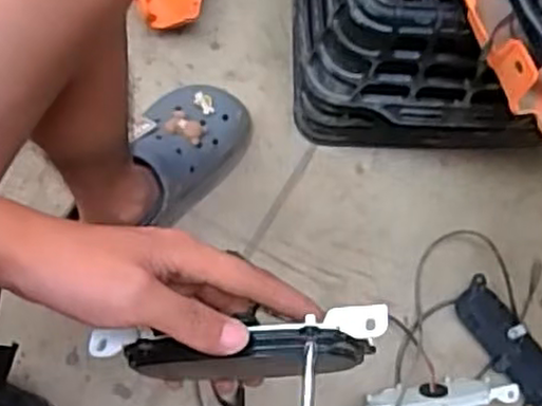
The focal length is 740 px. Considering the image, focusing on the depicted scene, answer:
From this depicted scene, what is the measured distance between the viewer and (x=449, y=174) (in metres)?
0.862

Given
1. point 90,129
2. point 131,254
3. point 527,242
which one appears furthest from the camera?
point 527,242

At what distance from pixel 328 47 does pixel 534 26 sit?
0.632ft

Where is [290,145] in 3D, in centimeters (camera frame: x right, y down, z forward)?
(2.2, -6.6, 86.0)

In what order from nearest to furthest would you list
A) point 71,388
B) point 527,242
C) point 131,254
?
point 131,254 → point 71,388 → point 527,242

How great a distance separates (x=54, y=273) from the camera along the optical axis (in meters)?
0.331

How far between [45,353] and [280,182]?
12.56 inches

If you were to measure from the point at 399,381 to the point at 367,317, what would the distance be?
0.452 metres

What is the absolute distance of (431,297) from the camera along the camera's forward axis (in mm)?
810

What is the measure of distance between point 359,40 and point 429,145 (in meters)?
0.213

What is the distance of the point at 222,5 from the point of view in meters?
0.904

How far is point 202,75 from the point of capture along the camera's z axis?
0.880 metres

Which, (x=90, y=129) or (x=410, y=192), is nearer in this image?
(x=90, y=129)

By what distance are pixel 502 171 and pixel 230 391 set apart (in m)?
0.397

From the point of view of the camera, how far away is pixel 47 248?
33.7cm

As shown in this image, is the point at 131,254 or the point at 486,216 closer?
the point at 131,254

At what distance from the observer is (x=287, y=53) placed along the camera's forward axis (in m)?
0.898

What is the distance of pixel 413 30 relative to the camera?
67.9 cm

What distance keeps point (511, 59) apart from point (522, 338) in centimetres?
30.1

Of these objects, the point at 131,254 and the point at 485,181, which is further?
the point at 485,181

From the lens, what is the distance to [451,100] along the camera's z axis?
29.78 inches

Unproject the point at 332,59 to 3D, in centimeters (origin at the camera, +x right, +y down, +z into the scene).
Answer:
(5.9, -13.8, 72.7)

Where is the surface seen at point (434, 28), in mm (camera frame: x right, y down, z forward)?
(146, -156, 679)
